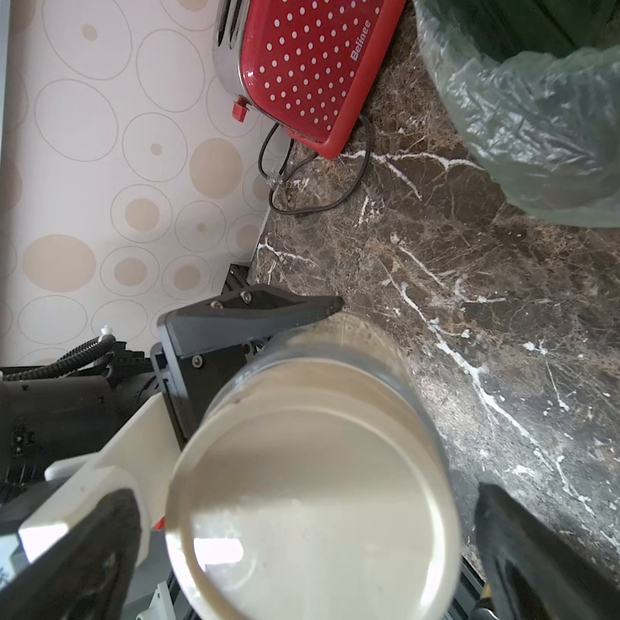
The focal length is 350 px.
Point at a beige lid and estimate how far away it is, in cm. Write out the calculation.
Position in the image: (313, 520)
Opposite edges: (170, 489), (449, 489)
Span in pixels = 449 - 170 = 279 px
Real span ≈ 7.2 cm
Distance = focal length * real span / span in pixels = 350 * 7.2 / 279 = 9.0 cm
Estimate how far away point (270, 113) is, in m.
0.469
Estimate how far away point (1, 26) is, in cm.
40.6
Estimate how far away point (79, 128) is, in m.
0.519
